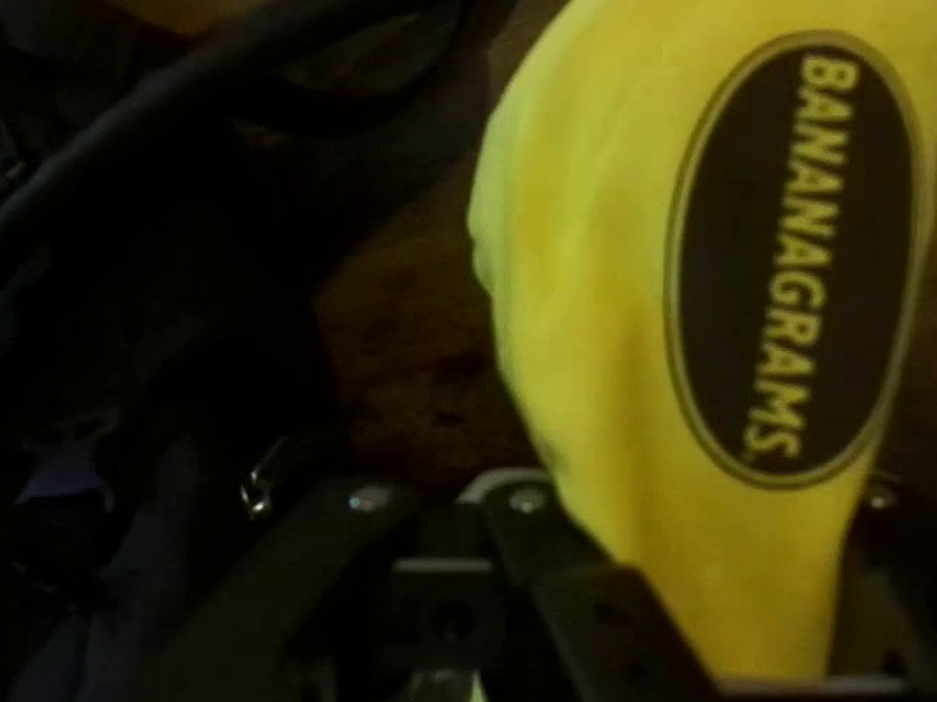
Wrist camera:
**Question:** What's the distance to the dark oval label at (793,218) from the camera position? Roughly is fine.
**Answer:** Approximately 11 centimeters.

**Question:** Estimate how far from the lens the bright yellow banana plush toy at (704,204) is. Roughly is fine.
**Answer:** Looks like 11 centimeters.

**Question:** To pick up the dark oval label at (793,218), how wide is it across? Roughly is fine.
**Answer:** Approximately 3 centimeters.

